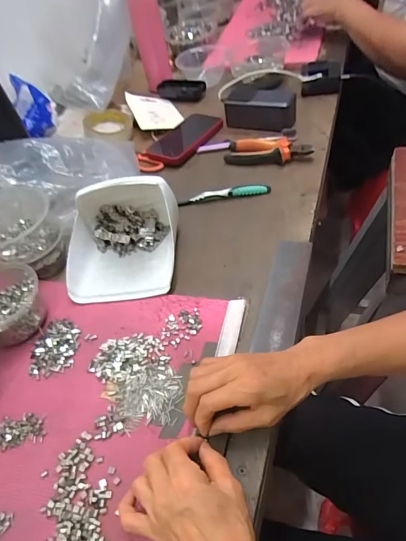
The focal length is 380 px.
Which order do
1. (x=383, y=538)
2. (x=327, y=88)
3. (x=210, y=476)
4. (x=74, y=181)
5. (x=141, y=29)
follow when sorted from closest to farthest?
(x=210, y=476) < (x=383, y=538) < (x=74, y=181) < (x=327, y=88) < (x=141, y=29)

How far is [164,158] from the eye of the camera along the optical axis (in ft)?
2.425

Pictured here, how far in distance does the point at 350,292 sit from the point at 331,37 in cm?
61.3

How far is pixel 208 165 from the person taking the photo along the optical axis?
72.2 centimetres

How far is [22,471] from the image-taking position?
14.59 inches

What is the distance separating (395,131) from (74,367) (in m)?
0.960

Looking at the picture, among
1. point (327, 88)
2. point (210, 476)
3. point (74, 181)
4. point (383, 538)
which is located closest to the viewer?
point (210, 476)

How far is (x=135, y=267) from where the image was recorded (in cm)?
56.1

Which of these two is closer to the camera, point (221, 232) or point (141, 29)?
point (221, 232)

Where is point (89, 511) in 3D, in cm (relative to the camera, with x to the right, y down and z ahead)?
(-10.8, 22.9, 32.9)

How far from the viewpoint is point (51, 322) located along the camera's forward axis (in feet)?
1.638

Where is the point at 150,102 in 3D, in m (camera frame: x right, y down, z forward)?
(-0.111, -0.355, 0.901)

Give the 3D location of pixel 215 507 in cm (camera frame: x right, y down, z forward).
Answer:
(0.9, 17.7, 25.6)

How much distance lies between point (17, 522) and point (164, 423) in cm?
16.5

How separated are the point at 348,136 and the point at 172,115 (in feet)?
1.455

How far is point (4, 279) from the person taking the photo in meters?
0.551

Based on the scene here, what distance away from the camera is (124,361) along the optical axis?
43.9 cm

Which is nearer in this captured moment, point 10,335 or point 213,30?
point 10,335

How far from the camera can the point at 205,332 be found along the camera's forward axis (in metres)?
0.452

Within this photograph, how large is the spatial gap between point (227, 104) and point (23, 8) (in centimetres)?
91.7

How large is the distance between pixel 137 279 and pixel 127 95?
525 millimetres

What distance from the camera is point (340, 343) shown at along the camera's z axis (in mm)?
361

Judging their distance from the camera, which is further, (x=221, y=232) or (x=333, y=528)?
(x=333, y=528)
